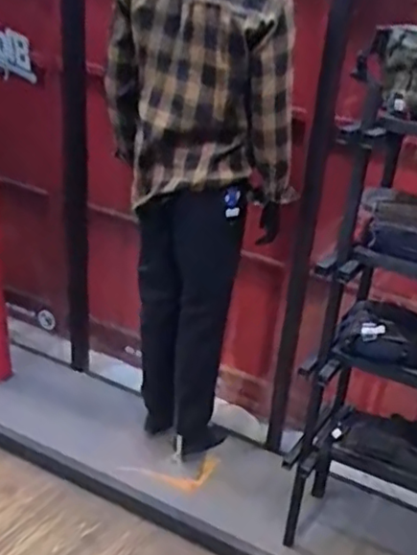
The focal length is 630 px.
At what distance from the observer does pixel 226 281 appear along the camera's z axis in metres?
2.052

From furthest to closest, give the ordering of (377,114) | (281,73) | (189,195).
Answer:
(189,195) > (281,73) > (377,114)

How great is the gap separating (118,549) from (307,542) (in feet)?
1.944

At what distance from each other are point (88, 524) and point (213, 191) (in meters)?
1.123

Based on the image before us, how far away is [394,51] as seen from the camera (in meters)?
1.391

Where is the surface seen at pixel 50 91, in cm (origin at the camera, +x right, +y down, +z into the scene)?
(-61.0, -71.8, 268.2)

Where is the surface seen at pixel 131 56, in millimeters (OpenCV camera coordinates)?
(-200, -592, 1835)

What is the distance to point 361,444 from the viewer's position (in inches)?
70.69

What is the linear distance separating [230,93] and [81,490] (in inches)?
54.62

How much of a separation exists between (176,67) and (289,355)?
1072mm

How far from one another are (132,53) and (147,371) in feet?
3.207

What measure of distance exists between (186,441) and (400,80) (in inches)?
55.16

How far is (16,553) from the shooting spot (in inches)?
74.79

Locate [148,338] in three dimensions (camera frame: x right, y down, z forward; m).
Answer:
(-0.196, 0.207, 2.124)

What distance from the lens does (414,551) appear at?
6.322 feet

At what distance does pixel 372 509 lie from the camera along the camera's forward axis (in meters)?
1.992

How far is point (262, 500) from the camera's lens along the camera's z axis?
2308 millimetres

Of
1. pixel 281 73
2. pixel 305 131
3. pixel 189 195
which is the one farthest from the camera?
pixel 305 131

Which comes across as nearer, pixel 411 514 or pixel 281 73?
pixel 281 73

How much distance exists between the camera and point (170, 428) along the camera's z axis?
2228 mm

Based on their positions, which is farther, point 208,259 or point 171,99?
point 208,259

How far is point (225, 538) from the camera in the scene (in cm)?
194.6

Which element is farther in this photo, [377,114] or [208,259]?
[208,259]
